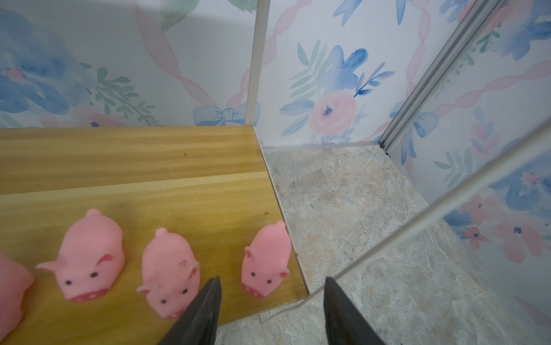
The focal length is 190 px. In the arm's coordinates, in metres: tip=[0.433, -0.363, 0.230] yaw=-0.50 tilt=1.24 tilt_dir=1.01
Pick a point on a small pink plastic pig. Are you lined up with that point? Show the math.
Small pink plastic pig: at (87, 267)
Going straight down, the gripper lands at: (256, 311)
Offset right in the image ≈ -0.103 m
Offset up in the image ≈ 0.012 m
Image right, in the arm's axes = (cos(yaw), sin(yaw)) = (cos(-0.50), sin(-0.50)) = (0.878, -0.479)
Image up, in the arm's axes = (-sin(yaw), cos(yaw)) = (0.479, 0.878)
Move = offset right * image right + offset up * image up = -0.103 * (0.878, -0.479) + 0.012 * (0.479, 0.878) = (-0.085, 0.060) m
Goal = tip + move = (0.433, -0.363) + (-0.085, 0.060) = (0.348, -0.303) m
Length of the move = sqrt((-0.085)^2 + 0.060^2) = 0.104 m
Lined up (within 0.02 m)? 0.104 >= 0.02, so no
